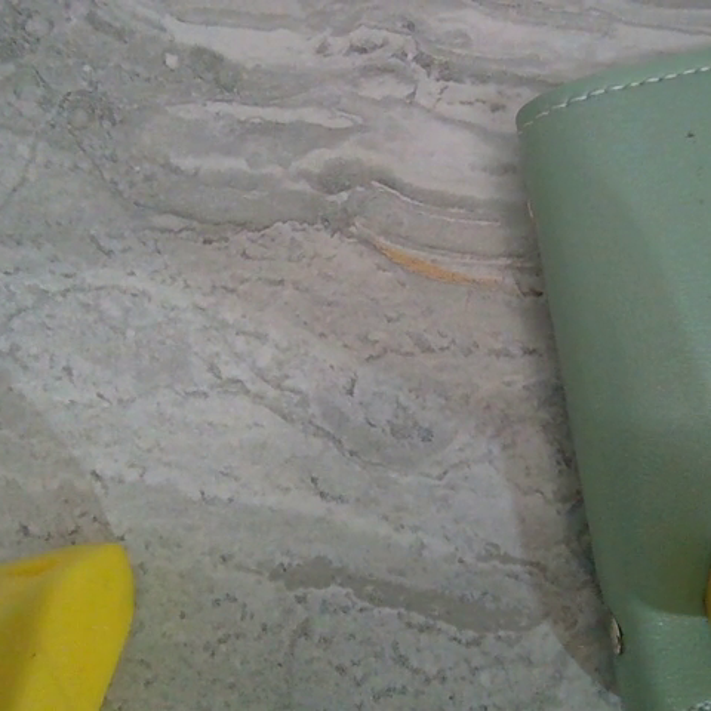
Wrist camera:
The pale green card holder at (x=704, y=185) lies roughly 79 mm from the fingertips.
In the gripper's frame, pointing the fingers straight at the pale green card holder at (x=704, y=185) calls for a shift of 47 mm right and 56 mm up.
